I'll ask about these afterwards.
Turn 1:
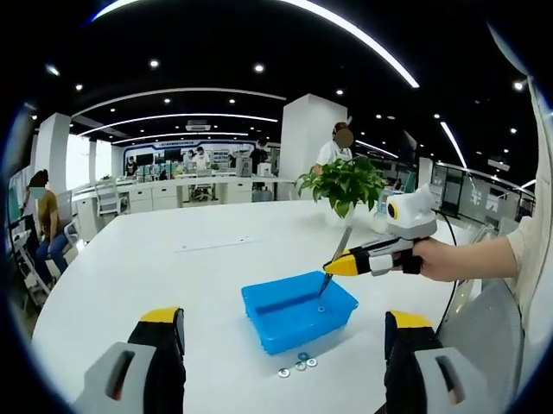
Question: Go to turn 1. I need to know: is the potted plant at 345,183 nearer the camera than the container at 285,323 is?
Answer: No.

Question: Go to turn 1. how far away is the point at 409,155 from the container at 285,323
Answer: About 6.9 feet.

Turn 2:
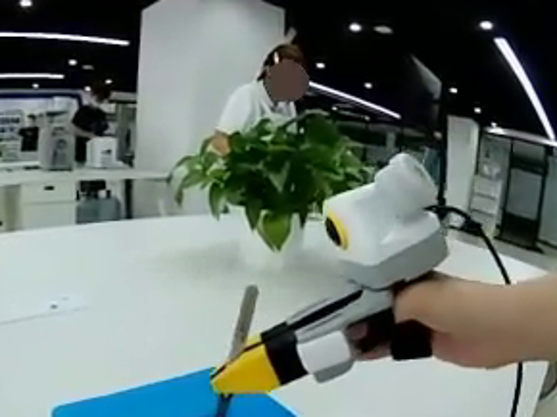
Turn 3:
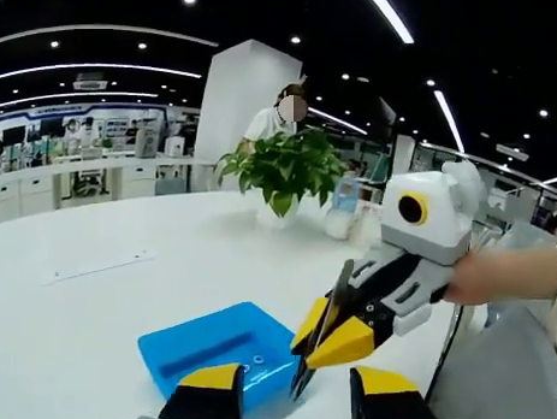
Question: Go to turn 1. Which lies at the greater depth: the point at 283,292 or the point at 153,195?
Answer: The point at 153,195.

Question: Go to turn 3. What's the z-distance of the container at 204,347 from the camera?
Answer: About 0.9 feet.

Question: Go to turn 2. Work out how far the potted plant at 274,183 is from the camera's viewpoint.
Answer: About 2.4 feet.

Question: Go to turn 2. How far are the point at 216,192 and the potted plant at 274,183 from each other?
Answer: About 0.5 feet.

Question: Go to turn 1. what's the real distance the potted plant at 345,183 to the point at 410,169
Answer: About 5.1 feet.

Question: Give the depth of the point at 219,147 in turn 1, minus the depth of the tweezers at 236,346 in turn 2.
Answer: 15.2 feet.

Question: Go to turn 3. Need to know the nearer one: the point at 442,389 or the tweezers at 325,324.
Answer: The tweezers at 325,324.

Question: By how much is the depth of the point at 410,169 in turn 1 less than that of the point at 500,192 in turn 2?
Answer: 12.5 feet.

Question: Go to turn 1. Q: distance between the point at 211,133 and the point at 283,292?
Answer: About 18.8 feet.

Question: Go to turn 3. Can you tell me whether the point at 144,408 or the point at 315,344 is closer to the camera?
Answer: The point at 315,344.

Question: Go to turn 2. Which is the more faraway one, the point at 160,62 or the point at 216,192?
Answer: The point at 160,62.

